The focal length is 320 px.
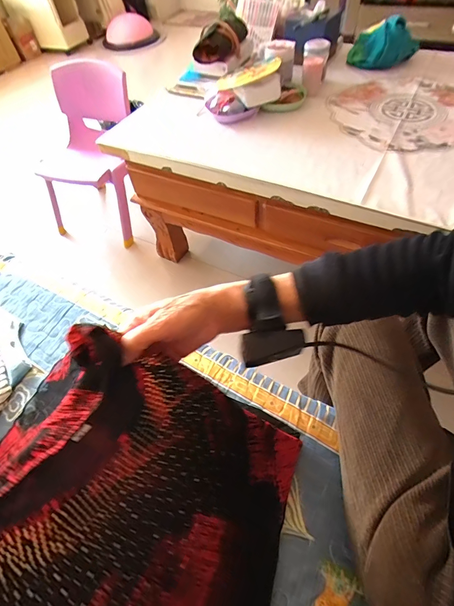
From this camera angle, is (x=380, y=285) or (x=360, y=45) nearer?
(x=380, y=285)

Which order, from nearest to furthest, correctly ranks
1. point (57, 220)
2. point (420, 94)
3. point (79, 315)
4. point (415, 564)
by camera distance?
point (415, 564)
point (79, 315)
point (420, 94)
point (57, 220)

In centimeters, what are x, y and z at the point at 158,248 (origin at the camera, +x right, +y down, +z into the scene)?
(-24.5, -19.2, 115.5)

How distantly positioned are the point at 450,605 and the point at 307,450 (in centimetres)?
19.6

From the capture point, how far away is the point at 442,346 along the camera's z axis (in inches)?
21.06

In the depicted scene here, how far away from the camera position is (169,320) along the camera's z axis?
315mm

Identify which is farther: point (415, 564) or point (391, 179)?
point (391, 179)

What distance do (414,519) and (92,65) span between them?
1.401 m

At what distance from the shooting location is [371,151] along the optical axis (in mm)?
730

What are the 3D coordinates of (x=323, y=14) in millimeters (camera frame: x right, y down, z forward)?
(303, -901, 1014)

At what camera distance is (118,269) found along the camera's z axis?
1.249 meters

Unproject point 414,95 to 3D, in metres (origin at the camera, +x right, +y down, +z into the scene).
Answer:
(0.514, -0.568, 0.889)

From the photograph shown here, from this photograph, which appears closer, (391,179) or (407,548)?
(407,548)

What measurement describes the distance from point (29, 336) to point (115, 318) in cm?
14.9

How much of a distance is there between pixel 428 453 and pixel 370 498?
81 millimetres

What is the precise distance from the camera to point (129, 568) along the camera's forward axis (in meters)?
0.265

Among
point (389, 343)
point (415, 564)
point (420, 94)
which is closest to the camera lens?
point (415, 564)

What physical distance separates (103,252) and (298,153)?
3.187ft

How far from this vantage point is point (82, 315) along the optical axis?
0.576 meters

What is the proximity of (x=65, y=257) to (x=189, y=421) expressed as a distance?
3.865 feet

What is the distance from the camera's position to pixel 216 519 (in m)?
0.319

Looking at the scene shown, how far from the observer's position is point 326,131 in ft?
2.644

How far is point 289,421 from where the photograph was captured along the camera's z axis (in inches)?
18.11
